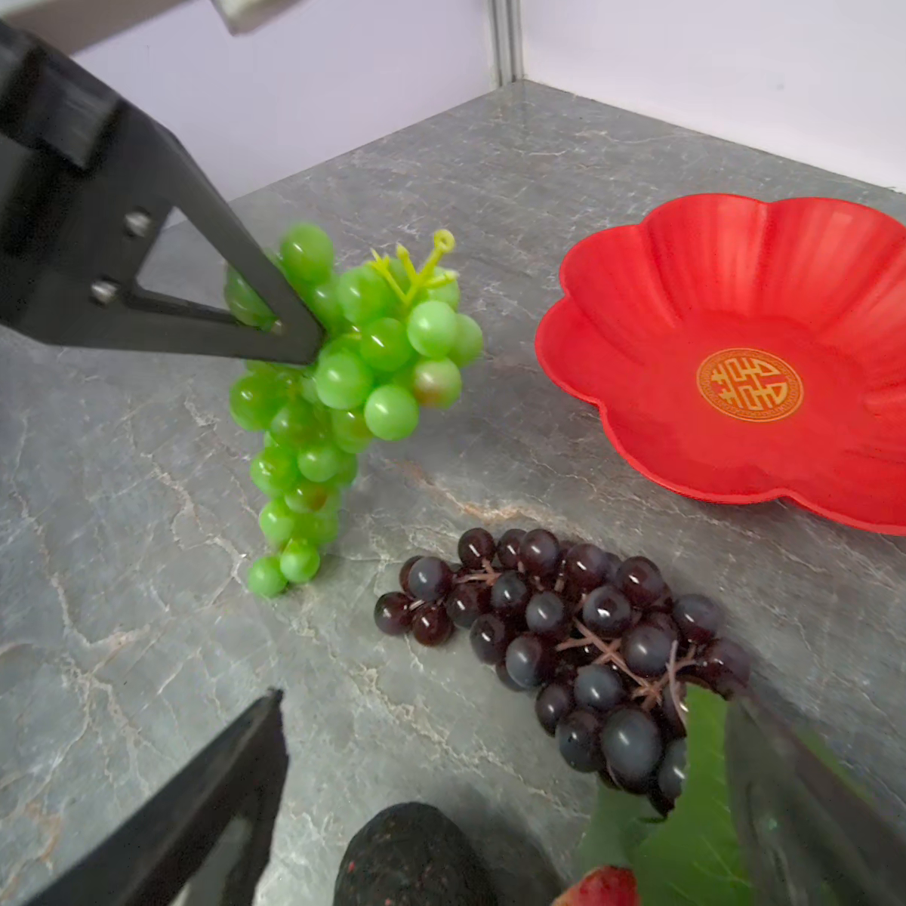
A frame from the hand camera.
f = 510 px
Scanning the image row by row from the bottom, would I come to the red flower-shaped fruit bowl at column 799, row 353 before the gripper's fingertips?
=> No.
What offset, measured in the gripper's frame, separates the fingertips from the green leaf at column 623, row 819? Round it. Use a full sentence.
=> Relative to the jaws and in their own frame, the green leaf at column 623, row 819 is 5 cm to the right, 11 cm down and 5 cm forward.
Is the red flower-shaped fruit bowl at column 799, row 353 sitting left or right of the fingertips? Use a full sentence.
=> With respect to the fingers, the red flower-shaped fruit bowl is located on the right.
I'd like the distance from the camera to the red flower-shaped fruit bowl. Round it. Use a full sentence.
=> The z-distance from the camera to the red flower-shaped fruit bowl is 32 cm.
